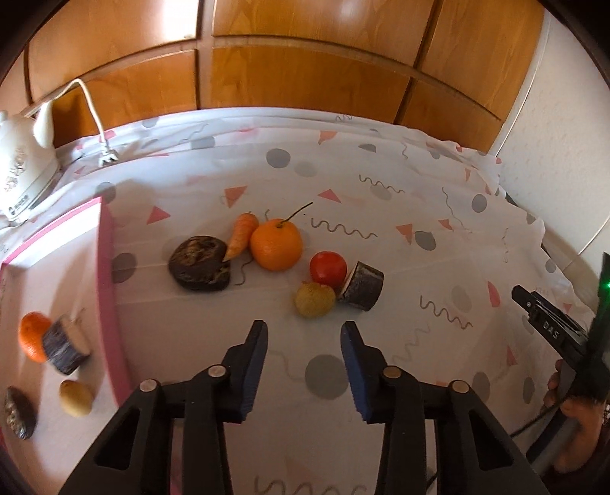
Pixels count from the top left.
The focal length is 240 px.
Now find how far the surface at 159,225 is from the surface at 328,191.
I get 18.5 centimetres.

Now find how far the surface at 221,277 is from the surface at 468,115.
I get 64.7 centimetres.

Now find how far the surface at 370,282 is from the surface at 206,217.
I get 15.7 centimetres.

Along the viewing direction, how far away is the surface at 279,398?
Depth: 12.9 centimetres.

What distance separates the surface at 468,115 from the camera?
The depth is 38.3 centimetres.

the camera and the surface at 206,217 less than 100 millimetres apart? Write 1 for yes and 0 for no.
0

